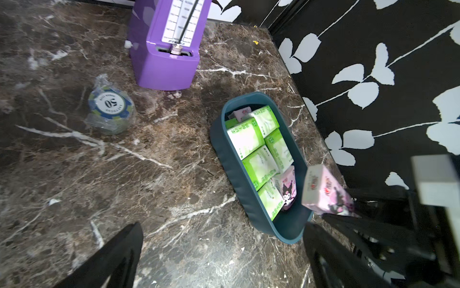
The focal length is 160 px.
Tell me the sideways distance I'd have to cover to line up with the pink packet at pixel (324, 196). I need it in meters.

Right by 0.111 m

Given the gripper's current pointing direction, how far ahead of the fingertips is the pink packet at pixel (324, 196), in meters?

0.072 m

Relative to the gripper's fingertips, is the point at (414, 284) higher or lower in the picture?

Lower

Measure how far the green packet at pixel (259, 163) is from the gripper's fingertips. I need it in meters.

0.186 m

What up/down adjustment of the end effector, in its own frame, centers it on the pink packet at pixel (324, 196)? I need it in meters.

Down by 0.046 m

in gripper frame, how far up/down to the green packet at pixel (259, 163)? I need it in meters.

Down by 0.068 m

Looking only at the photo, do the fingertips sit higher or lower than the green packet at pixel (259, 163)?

Lower

